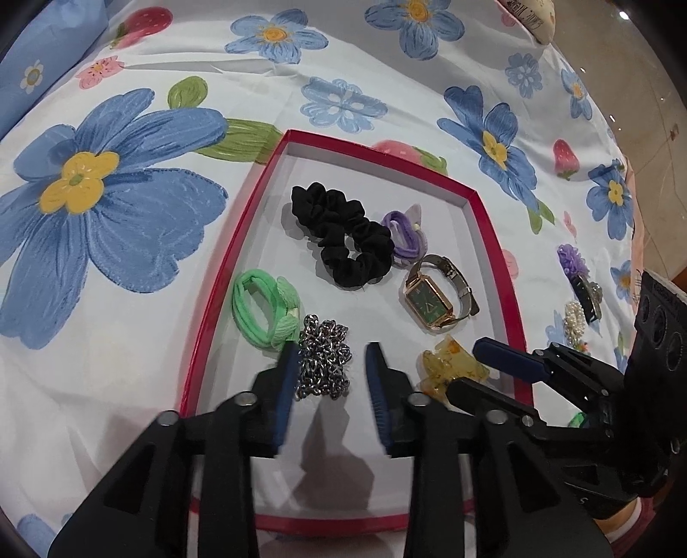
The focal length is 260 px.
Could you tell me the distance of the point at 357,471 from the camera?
0.381 ft

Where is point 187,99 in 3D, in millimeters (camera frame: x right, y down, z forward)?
(-155, -197, 203)

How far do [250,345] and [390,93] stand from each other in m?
0.38

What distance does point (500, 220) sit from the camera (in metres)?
0.28

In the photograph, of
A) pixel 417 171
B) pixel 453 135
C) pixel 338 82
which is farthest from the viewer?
pixel 453 135

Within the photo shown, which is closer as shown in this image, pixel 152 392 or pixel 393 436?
pixel 393 436

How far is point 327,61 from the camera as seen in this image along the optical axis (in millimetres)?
277

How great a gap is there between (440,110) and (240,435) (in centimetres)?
48.3

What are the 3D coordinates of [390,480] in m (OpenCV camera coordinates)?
(0.034, 0.112, 0.116)

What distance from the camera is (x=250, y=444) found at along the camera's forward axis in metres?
0.06

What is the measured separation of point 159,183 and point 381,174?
20.3 centimetres

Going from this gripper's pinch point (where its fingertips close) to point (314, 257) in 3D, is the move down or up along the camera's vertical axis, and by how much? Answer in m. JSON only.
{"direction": "up", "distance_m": 0.052}

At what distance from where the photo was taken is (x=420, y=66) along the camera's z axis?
30.9 centimetres

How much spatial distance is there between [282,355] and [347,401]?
2.20 inches

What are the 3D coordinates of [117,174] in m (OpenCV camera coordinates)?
(-0.171, -0.086, 0.147)

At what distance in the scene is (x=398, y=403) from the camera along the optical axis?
3.03 inches

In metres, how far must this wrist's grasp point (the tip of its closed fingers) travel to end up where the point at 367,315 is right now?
0.05

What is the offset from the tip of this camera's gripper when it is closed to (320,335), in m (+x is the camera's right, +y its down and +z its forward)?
(-0.006, -0.004, 0.020)

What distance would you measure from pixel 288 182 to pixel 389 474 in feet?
0.74

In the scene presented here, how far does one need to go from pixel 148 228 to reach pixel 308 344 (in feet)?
0.42

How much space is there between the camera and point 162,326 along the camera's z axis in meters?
0.12

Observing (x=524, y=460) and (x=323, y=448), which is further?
(x=323, y=448)

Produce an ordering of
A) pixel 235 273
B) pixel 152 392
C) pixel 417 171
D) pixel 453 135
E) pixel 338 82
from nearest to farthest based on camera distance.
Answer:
pixel 152 392 < pixel 235 273 < pixel 417 171 < pixel 338 82 < pixel 453 135

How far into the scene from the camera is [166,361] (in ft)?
0.38

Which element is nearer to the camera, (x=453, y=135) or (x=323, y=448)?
(x=323, y=448)

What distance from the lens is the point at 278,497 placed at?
9.8 cm

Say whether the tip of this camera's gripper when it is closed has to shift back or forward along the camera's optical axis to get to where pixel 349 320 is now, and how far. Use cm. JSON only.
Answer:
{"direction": "forward", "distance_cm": 3.3}
